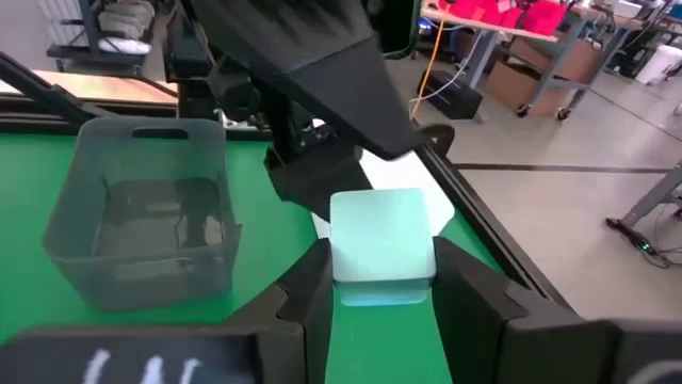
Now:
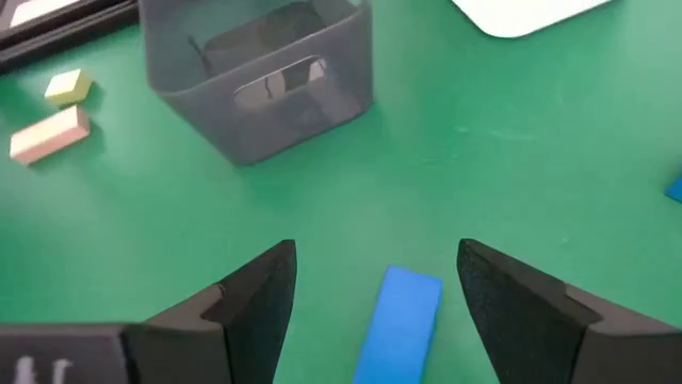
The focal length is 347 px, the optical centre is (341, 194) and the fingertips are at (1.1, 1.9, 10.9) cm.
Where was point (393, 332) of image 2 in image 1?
out of view
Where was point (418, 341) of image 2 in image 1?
out of view
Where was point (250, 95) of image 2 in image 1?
[126, 271]
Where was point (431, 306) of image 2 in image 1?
out of view
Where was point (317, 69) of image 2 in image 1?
[188, 266]
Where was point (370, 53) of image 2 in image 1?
[233, 263]
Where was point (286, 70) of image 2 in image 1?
[163, 262]
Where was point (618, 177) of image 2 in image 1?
out of view
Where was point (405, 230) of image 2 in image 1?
out of view
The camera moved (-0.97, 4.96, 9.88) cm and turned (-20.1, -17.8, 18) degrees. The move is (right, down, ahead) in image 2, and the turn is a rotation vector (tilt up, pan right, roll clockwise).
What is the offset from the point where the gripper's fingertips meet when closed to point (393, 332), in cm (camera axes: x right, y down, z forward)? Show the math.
Same point in image 1: out of view, so can't triangulate
Estimated depth ~ 16.4 cm
Right of the camera = (x - centre x) * depth / focal length = (393 - 341) * 16.4 / 347 = 2.5 cm
Down from the camera = (y - centre y) * depth / focal length = (332 - 194) * 16.4 / 347 = 6.5 cm
Offset = (right, down, depth) - fingertips = (2.5, 6.5, 16.4) - (1.1, 1.9, 10.9) = (1.4, 4.6, 5.5) cm
Between the fingers? no
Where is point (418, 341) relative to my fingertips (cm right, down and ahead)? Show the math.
Same point in image 1: out of view, so can't triangulate
Estimated depth ~ 16.0 cm
Right of the camera = (x - centre x) * depth / focal length = (418 - 341) * 16.0 / 347 = 3.6 cm
Down from the camera = (y - centre y) * depth / focal length = (341 - 194) * 16.0 / 347 = 6.8 cm
Offset = (right, down, depth) - fingertips = (3.6, 6.8, 16.0) - (1.1, 1.9, 10.9) = (2.5, 4.9, 5.1) cm
Between the fingers? no
